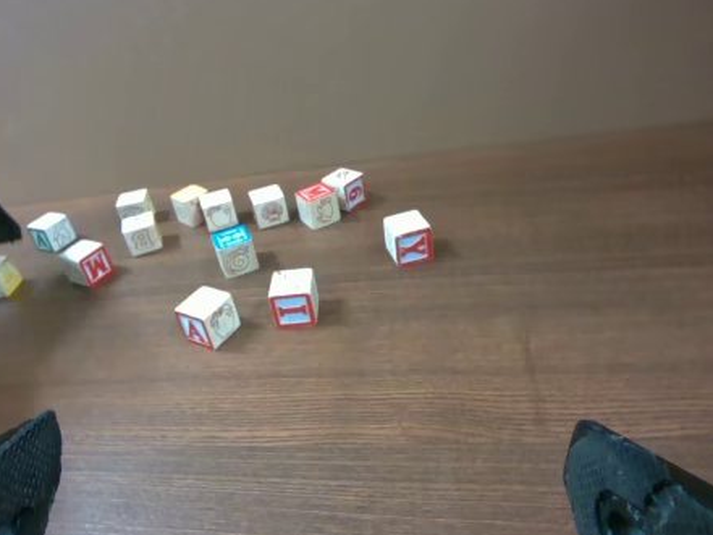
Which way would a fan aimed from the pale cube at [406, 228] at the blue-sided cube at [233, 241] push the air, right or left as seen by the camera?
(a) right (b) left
b
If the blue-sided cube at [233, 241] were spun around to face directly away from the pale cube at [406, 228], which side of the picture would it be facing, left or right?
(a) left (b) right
a
